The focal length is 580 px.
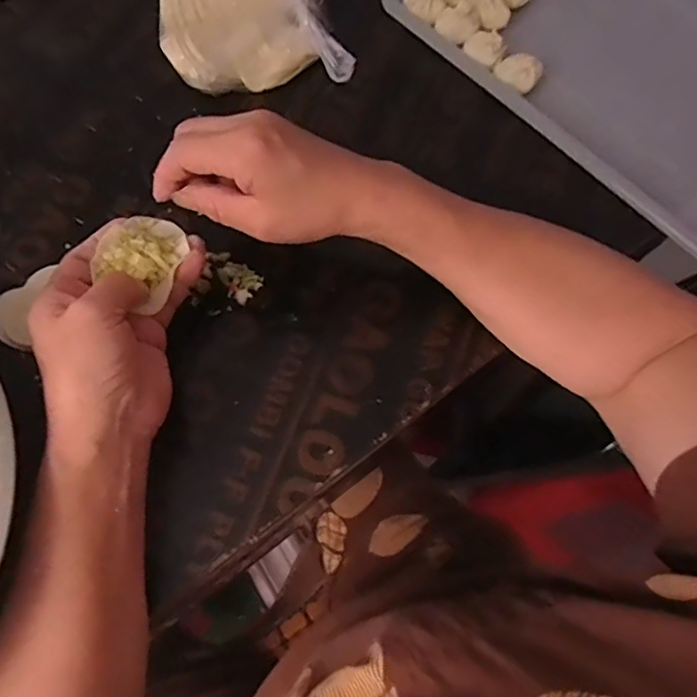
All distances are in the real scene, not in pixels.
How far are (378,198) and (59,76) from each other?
31.7cm

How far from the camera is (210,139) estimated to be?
1.000 feet

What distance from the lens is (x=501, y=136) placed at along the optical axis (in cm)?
44.2

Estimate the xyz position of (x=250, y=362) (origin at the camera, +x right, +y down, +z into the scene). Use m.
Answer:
(-0.064, 0.009, 0.368)

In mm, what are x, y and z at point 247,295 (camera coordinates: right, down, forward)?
(-70, -36, 384)

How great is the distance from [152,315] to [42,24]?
13.14 inches

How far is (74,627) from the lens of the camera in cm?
25.2

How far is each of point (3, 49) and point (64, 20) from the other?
62mm

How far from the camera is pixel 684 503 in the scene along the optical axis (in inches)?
11.18

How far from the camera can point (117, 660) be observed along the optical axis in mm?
271

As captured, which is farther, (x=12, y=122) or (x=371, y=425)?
(x=12, y=122)

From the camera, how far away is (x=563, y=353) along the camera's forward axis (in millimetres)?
354

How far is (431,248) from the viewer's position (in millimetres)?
338

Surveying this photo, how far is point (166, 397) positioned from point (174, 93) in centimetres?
27.2

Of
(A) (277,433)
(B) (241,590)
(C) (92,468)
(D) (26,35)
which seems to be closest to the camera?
(C) (92,468)

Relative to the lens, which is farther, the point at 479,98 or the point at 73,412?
the point at 479,98

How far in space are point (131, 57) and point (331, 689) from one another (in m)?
0.481

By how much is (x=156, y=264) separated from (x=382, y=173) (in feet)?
0.472

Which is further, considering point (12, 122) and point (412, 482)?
point (412, 482)

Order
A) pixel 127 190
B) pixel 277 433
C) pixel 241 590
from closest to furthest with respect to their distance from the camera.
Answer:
pixel 277 433 < pixel 127 190 < pixel 241 590

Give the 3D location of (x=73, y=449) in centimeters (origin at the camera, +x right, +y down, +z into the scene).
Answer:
(-13.2, 4.9, 26.6)

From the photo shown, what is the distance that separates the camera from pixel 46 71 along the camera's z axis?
0.446 meters

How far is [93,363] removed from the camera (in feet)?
0.883
